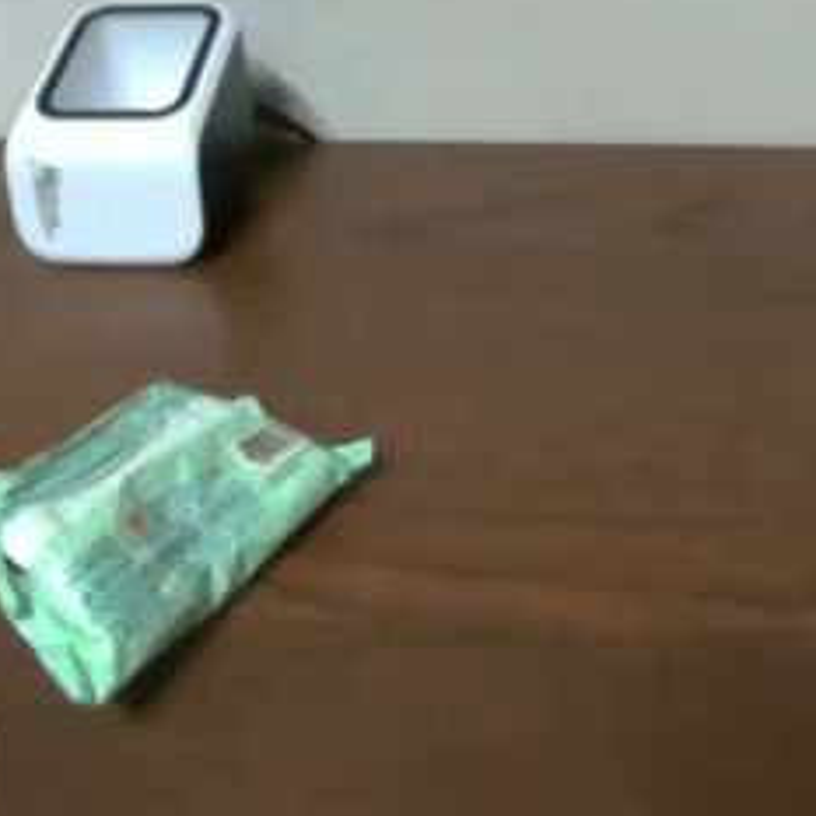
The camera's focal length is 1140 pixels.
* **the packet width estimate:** 6.4 centimeters
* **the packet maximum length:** 9.8 centimeters
